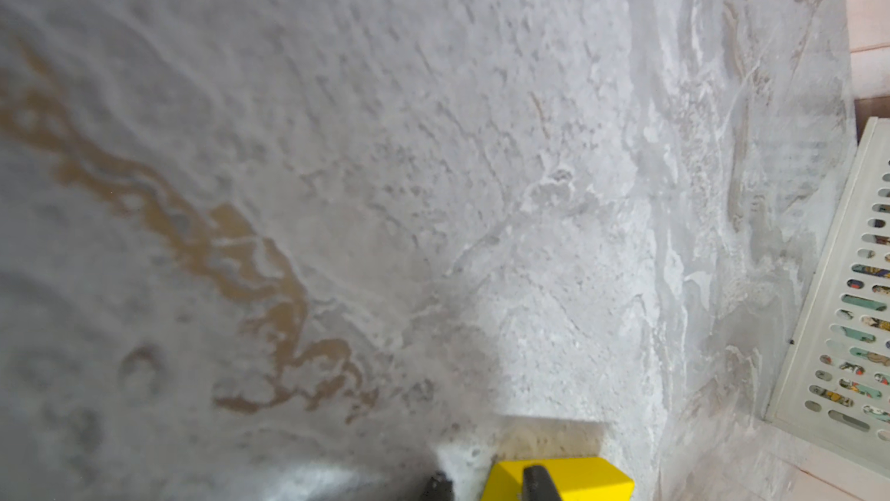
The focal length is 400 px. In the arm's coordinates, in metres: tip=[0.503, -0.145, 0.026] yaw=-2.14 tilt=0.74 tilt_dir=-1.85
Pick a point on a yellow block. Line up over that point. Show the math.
Yellow block: at (594, 488)
Where the gripper would land: (468, 466)
Error right in the picture ≈ 0.036 m
Error up in the picture ≈ -0.019 m
Picture right, in the arm's axes = (cos(yaw), sin(yaw)) = (cos(-2.14), sin(-2.14)) = (-0.539, -0.842)
Picture up, in the arm's axes = (-sin(yaw), cos(yaw)) = (0.842, -0.539)
Move = error right × picture right + error up × picture up = 0.036 × (-0.539, -0.842) + (-0.019) × (0.842, -0.539) = (-0.035, -0.020) m
Goal = tip + move = (0.503, -0.145) + (-0.035, -0.020) = (0.468, -0.165) m
Length of the move = √((-0.035)² + (-0.020)²) = 0.040 m
Lined up to begin with (within 0.02 m)? 0.040 ≥ 0.02, so no
